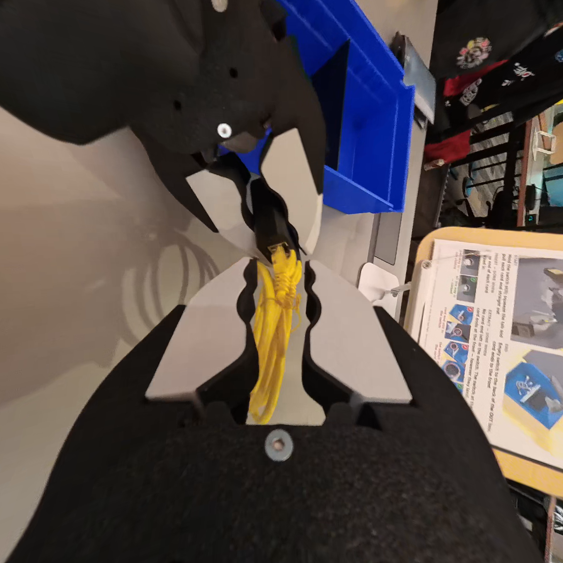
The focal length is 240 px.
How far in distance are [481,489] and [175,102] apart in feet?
0.549

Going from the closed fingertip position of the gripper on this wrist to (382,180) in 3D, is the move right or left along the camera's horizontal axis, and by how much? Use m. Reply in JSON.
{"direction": "right", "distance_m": 0.177}

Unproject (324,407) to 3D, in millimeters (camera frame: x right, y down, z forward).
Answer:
(14, 40, 76)

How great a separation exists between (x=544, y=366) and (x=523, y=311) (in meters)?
0.075

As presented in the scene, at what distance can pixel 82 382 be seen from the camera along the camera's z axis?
0.223 m

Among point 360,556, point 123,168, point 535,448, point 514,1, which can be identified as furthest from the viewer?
point 514,1

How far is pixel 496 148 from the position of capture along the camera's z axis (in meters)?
2.238

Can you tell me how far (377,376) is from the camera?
67 mm

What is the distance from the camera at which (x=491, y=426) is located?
1.070 feet

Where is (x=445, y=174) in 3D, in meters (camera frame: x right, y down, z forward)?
(1.722, -1.124, 2.484)

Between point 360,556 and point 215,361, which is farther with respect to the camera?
point 215,361

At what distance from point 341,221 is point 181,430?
1.459 feet

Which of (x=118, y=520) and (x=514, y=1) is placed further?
(x=514, y=1)

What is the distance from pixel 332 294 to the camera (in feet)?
0.326

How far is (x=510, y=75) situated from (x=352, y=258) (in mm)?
1277

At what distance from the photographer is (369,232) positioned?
1.668ft

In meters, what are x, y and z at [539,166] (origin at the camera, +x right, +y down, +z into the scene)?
(2.229, -0.996, 2.039)

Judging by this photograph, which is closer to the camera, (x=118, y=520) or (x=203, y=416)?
(x=118, y=520)

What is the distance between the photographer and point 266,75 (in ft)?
0.342

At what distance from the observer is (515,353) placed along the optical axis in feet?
1.087

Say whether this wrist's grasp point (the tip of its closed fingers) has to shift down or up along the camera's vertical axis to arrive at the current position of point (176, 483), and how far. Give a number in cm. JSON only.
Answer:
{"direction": "down", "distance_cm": 4.8}

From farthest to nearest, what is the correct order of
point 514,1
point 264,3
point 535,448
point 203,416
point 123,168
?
point 514,1 > point 535,448 > point 123,168 > point 264,3 > point 203,416

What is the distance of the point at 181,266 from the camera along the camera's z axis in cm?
27.5

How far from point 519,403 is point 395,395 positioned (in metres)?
0.413

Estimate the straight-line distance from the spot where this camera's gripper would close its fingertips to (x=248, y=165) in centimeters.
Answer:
21.8

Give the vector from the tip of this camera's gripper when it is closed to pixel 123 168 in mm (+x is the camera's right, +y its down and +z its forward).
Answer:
(-158, -102, 93)

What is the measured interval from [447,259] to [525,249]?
0.101 meters
